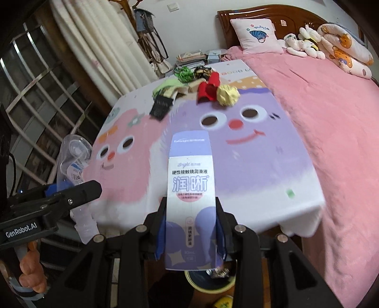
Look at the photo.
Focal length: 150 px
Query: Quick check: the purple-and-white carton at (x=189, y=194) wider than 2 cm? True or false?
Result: true
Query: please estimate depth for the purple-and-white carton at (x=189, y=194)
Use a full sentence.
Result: The depth of the purple-and-white carton at (x=189, y=194) is 10.0 cm.
